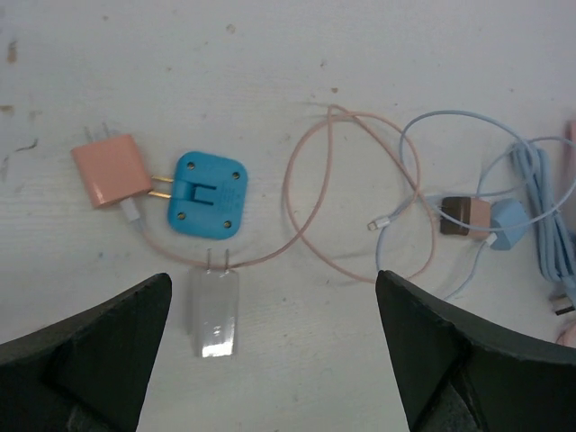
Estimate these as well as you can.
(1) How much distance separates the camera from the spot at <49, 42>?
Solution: about 0.25 metres
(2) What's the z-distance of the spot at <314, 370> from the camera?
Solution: about 0.31 metres
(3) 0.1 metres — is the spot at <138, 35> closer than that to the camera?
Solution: nope
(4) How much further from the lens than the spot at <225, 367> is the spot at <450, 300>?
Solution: about 0.09 metres
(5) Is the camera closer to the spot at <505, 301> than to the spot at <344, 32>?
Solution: nope
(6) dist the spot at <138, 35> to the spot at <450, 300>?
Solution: about 0.38 metres
